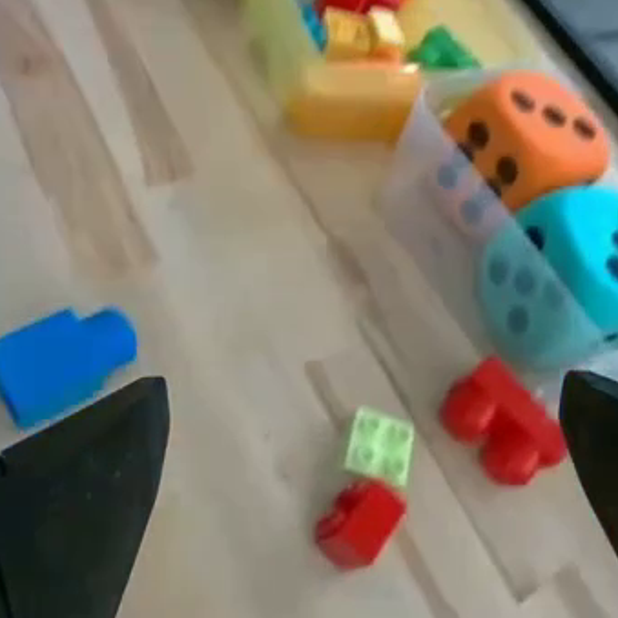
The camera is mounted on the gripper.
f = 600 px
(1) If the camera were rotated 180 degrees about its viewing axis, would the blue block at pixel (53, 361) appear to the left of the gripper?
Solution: no
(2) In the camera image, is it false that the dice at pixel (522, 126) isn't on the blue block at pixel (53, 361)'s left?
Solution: no
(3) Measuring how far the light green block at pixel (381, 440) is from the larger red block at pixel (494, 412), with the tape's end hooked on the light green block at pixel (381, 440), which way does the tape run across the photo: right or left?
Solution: right
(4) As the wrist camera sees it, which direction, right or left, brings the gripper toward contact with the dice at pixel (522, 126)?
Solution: right
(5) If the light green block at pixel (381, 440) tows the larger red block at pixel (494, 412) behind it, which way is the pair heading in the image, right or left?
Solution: left
